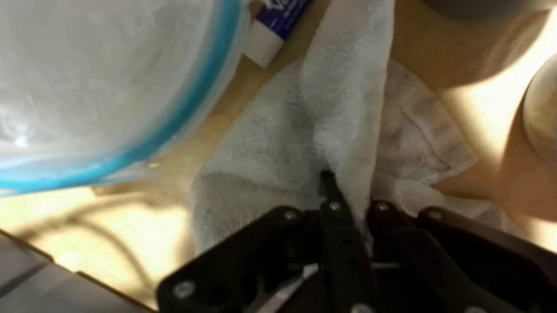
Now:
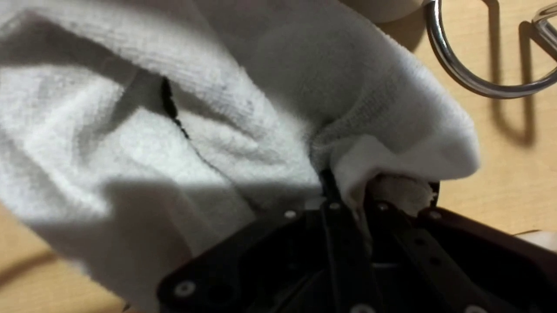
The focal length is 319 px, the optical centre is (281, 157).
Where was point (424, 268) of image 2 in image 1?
on the gripper
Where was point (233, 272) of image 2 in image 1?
on the gripper
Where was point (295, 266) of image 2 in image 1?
on the gripper
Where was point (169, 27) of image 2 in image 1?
out of view
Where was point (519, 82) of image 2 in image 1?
out of view
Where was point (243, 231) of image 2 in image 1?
on the gripper
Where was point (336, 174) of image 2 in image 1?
on the gripper
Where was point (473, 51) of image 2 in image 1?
out of view
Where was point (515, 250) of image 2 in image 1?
on the gripper
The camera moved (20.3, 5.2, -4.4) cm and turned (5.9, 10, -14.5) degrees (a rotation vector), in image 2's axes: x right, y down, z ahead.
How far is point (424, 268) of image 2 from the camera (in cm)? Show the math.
Same point in image 1: it moves with the camera, so can't triangulate
Estimated depth ≈ 8.6 cm
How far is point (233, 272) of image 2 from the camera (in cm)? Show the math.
Same point in image 1: it moves with the camera, so can't triangulate
Estimated depth ≈ 9.1 cm
